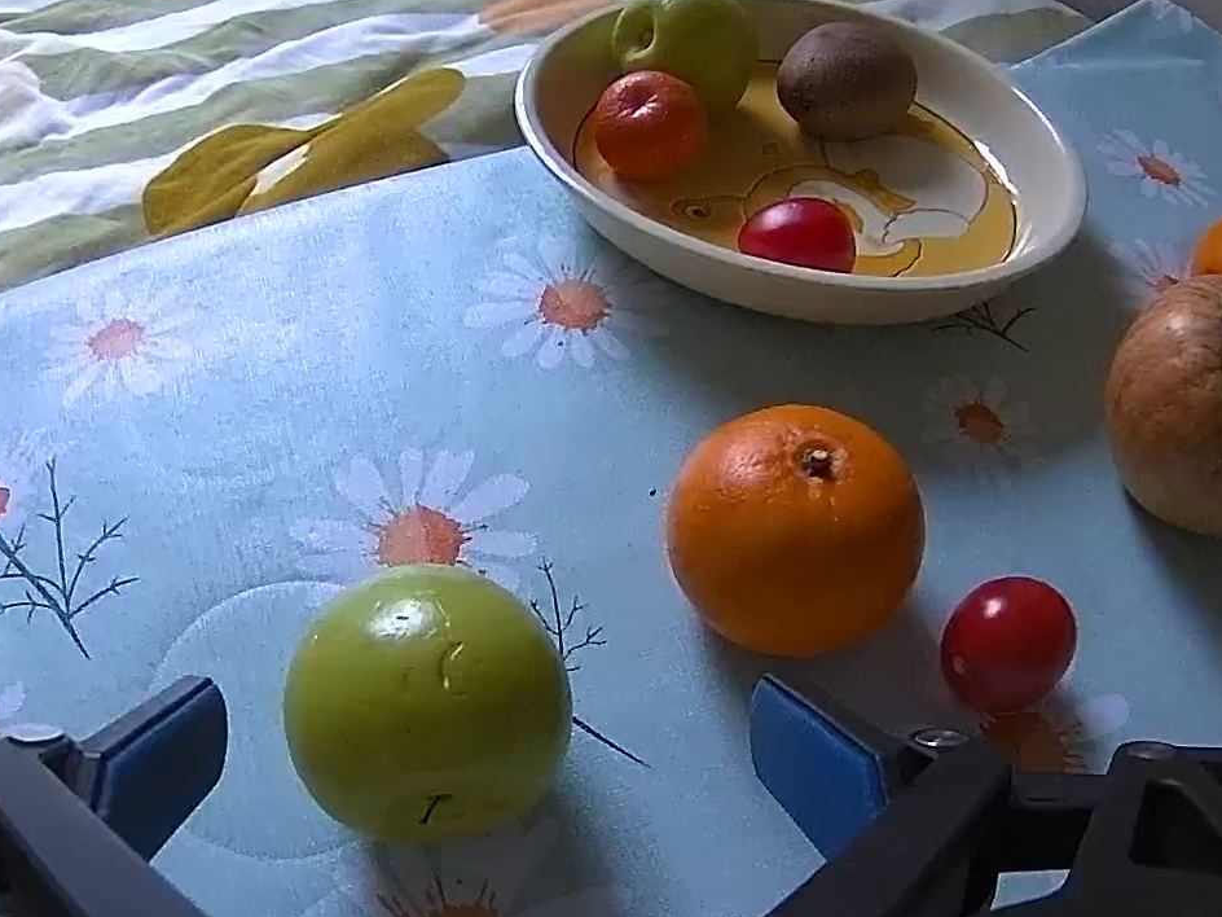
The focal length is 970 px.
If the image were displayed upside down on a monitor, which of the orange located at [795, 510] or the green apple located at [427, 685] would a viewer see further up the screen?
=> the green apple
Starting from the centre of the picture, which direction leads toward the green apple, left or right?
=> left
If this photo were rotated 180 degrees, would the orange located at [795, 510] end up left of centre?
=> yes
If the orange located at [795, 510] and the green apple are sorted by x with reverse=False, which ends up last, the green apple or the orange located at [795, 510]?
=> the orange
